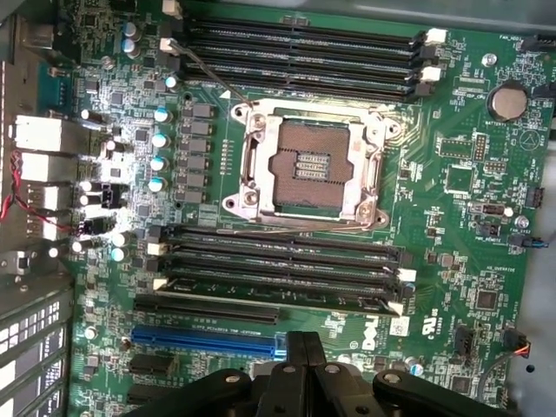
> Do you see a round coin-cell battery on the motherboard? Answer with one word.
Yes
> What is the distance between the camera and the spot at 225,379?
About 0.098 metres.
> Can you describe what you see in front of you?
A green computer motherboard sits in a metal case, with a metal-framed CPU socket between two groups of black memory slots, a blue expansion slot below and a black gripper at the bottom edge.
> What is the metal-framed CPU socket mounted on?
The green circuit board
